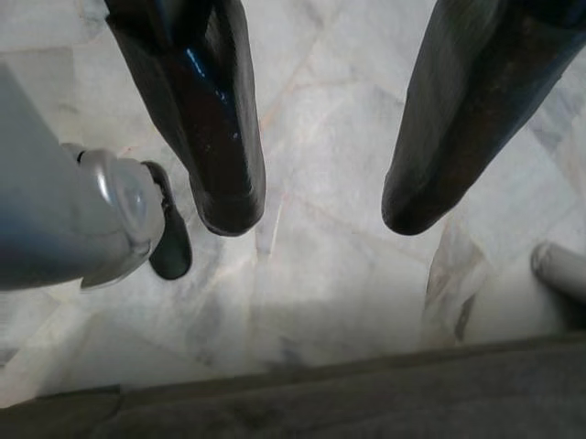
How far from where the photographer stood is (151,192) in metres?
0.332

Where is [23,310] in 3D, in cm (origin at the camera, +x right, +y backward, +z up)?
(-41.5, -54.3, -13.6)

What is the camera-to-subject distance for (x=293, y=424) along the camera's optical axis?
29.8 centimetres

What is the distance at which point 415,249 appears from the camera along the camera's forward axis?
0.704 meters

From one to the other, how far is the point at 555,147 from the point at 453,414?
0.759 m

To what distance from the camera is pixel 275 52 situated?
65.8 centimetres

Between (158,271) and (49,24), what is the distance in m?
0.434

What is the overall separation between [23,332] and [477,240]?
822 mm

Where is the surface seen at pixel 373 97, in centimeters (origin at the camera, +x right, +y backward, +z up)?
(14.9, -70.2, 24.2)

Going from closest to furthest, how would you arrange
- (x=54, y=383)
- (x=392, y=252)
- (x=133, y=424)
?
(x=133, y=424) → (x=54, y=383) → (x=392, y=252)

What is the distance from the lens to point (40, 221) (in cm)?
17.8

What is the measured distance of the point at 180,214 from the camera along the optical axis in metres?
0.604

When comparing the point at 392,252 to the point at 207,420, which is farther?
the point at 392,252

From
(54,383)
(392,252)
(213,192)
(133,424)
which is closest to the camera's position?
(213,192)

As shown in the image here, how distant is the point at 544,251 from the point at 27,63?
101.8 centimetres

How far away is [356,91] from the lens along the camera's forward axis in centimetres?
69.4

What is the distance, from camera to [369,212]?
2.245 ft

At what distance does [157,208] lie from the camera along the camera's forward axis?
34.7 centimetres

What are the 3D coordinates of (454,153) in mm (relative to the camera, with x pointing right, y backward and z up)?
(29, -67, 13)

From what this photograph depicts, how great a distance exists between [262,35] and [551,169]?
0.695 meters

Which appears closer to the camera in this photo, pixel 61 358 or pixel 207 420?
pixel 207 420

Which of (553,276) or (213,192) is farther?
(553,276)
